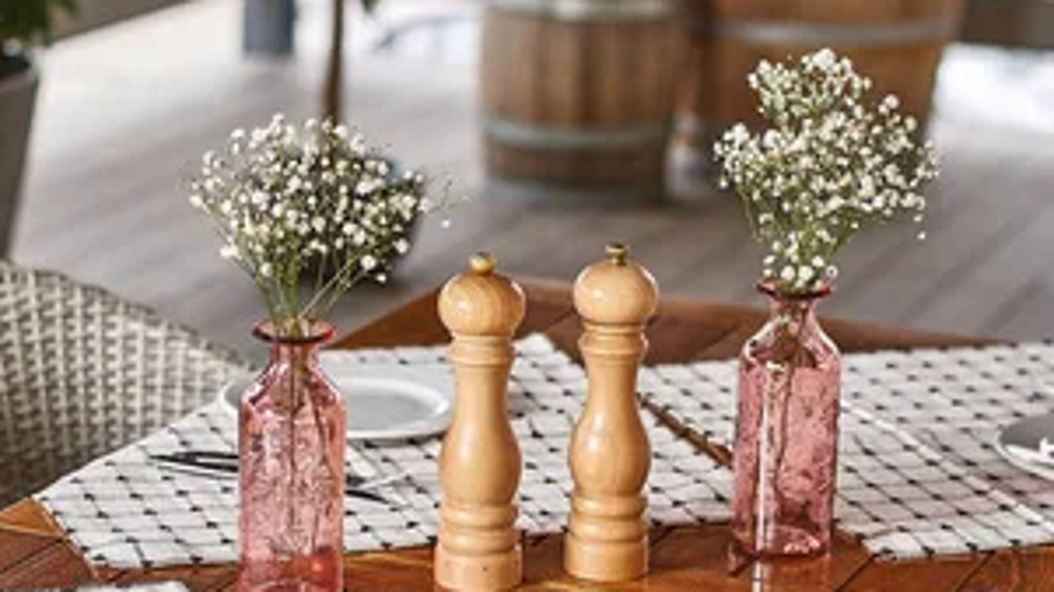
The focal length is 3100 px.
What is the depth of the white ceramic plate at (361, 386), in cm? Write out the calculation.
Edge pixels: (225, 397), (452, 397)
Physical span ≈ 19.0 cm
Span in pixels = 452 - 225 = 227 px
Distance = focal length × physical span / span in pixels = 3100 × 19.0 / 227 = 259.5 cm
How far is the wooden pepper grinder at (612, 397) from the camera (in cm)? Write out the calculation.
Edge pixels: (616, 246), (606, 585)
Physical span ≈ 24.2 cm
Span in pixels = √((616 - 606)² + (585 - 246)²) = 339 px
Distance = focal length × physical span / span in pixels = 3100 × 24.2 / 339 = 221.3 cm
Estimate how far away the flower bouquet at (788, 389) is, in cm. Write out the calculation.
Edge pixels: (803, 54), (826, 553)
Physical span ≈ 36.3 cm
Span in pixels = √((826 - 803)² + (553 - 54)²) = 500 px
Distance = focal length × physical span / span in pixels = 3100 × 36.3 / 500 = 225.1 cm
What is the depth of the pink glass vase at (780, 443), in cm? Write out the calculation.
Edge pixels: (792, 293), (781, 560)
Physical span ≈ 19.5 cm
Span in pixels = √((792 - 781)² + (560 - 293)²) = 267 px
Distance = focal length × physical span / span in pixels = 3100 × 19.5 / 267 = 226.4 cm
